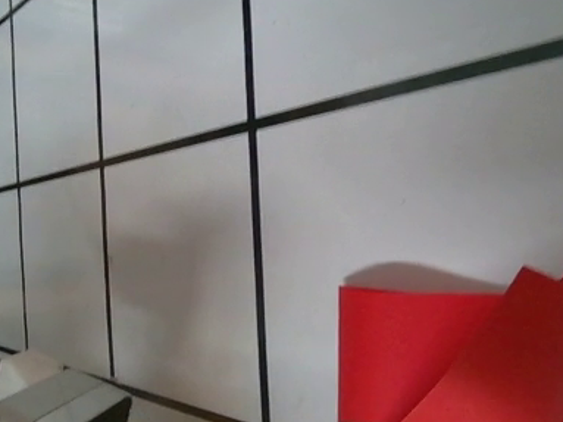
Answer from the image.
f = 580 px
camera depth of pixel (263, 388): 18.6 cm.
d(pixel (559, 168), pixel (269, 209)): 8.5 cm.
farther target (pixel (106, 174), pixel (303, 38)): Pixel (106, 174).
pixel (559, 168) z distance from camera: 12.4 cm.
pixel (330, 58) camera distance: 16.6 cm.
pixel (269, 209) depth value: 18.3 cm.
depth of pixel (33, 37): 30.8 cm.
